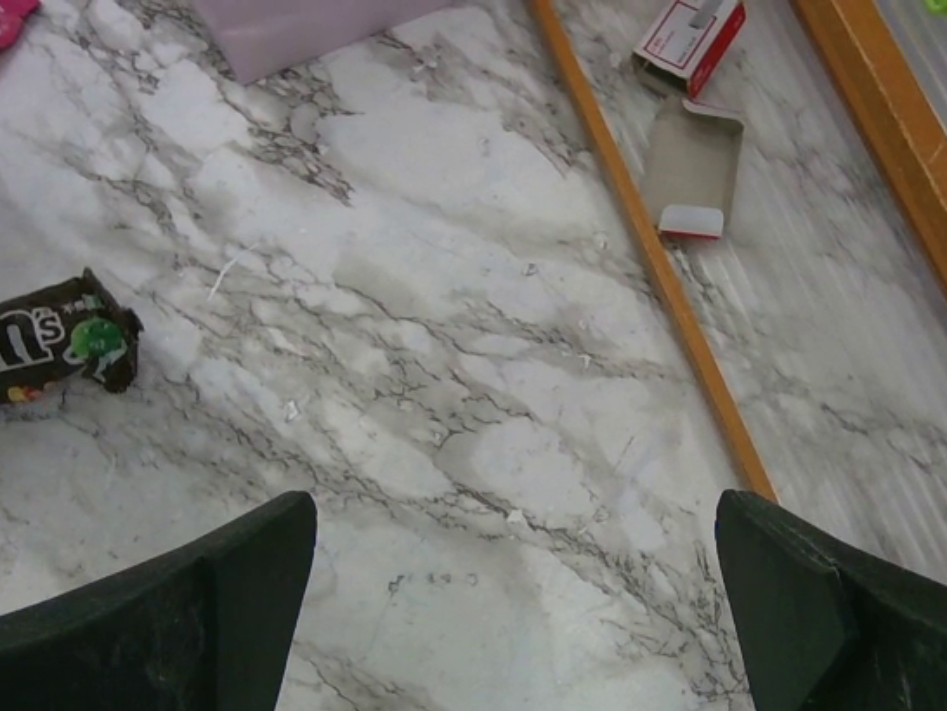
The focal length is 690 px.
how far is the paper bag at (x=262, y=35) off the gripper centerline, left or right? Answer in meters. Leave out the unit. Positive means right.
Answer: -0.136
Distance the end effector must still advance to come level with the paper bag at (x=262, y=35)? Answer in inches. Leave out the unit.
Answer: 11.7
